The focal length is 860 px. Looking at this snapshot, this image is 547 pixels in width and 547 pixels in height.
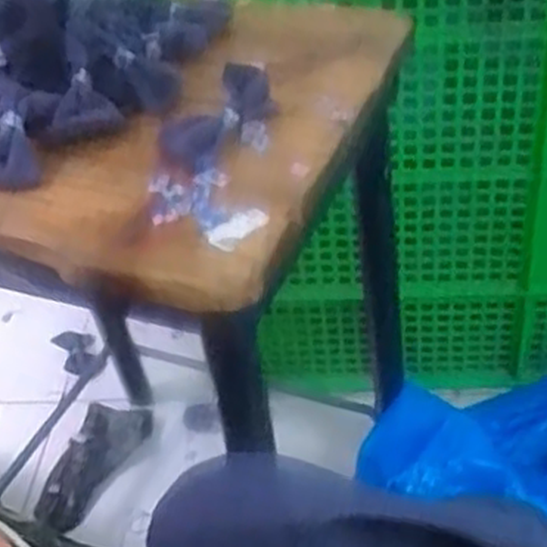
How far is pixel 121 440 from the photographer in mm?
1000

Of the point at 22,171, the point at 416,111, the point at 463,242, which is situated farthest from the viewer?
the point at 463,242

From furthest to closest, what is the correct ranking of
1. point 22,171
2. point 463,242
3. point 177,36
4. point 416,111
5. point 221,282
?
point 463,242
point 416,111
point 177,36
point 22,171
point 221,282

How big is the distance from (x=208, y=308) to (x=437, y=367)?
65.3 centimetres

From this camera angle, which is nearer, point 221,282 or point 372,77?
point 221,282

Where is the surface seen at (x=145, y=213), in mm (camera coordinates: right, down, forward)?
(-66, -31, 449)

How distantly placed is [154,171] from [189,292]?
92 mm

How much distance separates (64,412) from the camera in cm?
103.2

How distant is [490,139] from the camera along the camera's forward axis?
0.778m

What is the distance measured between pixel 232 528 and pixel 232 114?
0.230 metres

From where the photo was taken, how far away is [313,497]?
19.31 inches

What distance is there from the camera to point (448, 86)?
2.452 ft

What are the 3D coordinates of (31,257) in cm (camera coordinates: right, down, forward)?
(-12.5, -0.8, 45.4)

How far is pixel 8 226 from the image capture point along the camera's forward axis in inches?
17.89

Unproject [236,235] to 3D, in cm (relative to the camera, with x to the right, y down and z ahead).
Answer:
(-1.8, -1.9, 42.5)

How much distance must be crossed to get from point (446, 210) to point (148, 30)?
1.254 ft

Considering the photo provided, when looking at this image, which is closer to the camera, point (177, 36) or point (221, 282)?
point (221, 282)

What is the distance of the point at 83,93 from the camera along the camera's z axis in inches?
20.17

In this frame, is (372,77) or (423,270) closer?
(372,77)

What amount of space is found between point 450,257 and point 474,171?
11.0 centimetres

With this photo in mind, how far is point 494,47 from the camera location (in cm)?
71.6

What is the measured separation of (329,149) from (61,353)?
720 millimetres

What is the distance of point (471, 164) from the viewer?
79.8cm
